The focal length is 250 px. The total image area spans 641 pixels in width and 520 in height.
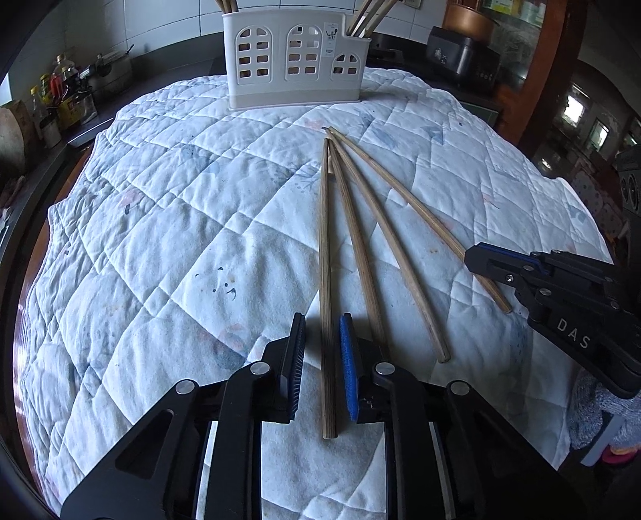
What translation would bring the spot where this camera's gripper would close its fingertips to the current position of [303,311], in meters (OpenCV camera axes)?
(-0.011, -0.006, 0.001)

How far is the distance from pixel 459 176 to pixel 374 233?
0.146 m

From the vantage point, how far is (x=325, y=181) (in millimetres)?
187

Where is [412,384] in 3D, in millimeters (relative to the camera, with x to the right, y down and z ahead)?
(28, 39, 66)

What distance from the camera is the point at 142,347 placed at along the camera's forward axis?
0.349ft

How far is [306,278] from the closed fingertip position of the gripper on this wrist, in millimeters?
28

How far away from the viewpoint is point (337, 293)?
13.8cm

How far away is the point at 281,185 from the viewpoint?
0.611 feet

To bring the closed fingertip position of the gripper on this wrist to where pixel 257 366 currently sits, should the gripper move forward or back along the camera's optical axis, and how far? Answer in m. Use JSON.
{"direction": "back", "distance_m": 0.055}

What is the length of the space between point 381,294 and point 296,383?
0.253 feet

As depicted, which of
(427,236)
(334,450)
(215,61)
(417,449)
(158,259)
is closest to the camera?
(417,449)

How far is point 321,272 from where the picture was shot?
143 millimetres

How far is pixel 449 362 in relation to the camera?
117mm

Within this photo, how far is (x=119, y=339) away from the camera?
4.18 inches

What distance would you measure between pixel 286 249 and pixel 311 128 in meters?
0.169

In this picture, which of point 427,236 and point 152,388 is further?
point 427,236

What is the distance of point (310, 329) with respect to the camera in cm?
12.6

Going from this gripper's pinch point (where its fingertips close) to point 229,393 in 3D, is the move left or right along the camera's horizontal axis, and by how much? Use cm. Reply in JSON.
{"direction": "left", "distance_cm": 2.7}

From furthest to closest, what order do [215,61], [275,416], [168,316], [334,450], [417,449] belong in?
[215,61]
[168,316]
[334,450]
[275,416]
[417,449]

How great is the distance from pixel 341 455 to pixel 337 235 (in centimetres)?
13.0

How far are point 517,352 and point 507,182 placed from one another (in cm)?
22.7

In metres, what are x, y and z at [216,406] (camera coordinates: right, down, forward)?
(-0.033, 0.045, 0.061)

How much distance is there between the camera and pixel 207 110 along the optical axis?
0.276 m

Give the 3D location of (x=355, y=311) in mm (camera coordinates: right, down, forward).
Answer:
(18, 29, 132)

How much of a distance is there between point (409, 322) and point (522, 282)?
0.072m

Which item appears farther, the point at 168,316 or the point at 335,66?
the point at 335,66

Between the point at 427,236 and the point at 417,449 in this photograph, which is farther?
the point at 427,236
